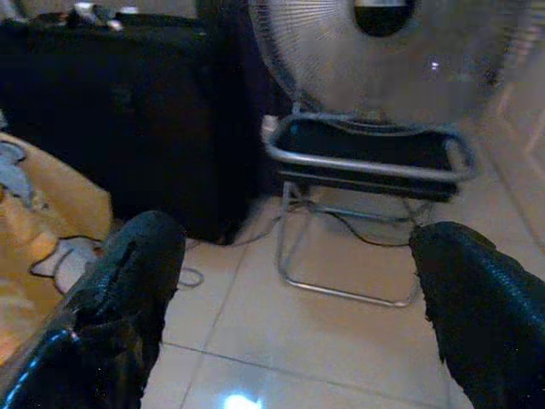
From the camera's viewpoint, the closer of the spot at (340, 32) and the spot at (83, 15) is the spot at (340, 32).
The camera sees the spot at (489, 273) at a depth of 7.0 cm.
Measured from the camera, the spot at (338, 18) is 54.1 cm away.
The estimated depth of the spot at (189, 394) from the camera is 76.0 cm.
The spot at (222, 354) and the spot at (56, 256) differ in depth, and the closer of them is the spot at (56, 256).
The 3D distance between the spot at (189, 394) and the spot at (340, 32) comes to 78.4 cm.
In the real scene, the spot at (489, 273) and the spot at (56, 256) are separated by 69.8 cm, point to point.
